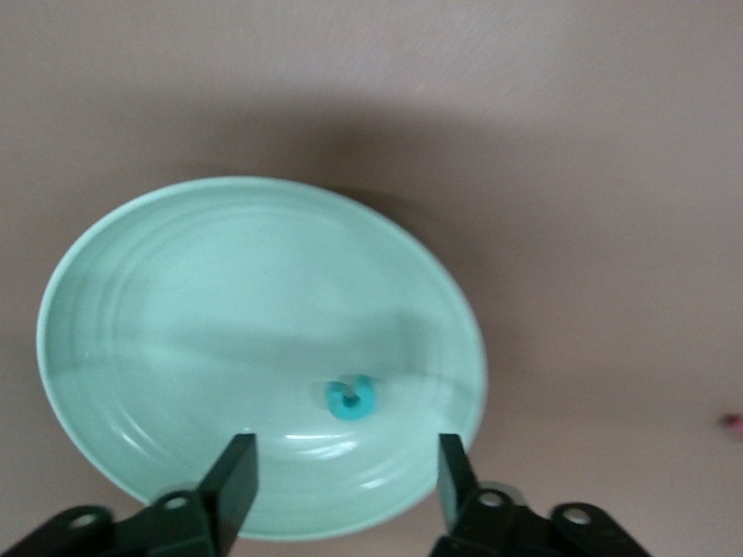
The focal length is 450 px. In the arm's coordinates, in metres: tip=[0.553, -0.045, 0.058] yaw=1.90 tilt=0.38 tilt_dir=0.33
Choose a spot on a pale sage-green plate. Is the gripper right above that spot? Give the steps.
Pale sage-green plate: at (174, 313)
Going straight down, the gripper lands at: (353, 348)
Offset right in the image ≈ -0.086 m
Offset up in the image ≈ 0.021 m
Image right, in the arm's axes = (cos(yaw), sin(yaw)) = (cos(1.90), sin(1.90)) = (-0.323, 0.946)
Image up, in the arm's axes = (-sin(yaw), cos(yaw)) = (-0.946, -0.323)
Move = offset right × image right + offset up × image up = -0.086 × (-0.323, 0.946) + 0.021 × (-0.946, -0.323) = (0.008, -0.088) m
Target = tip + move = (0.553, -0.045) + (0.008, -0.088) = (0.561, -0.133) m
Distance to move = √(0.008² + (-0.088)²) = 0.088 m
Lined up (within 0.02 m)? 0.088 ≥ 0.02, so no
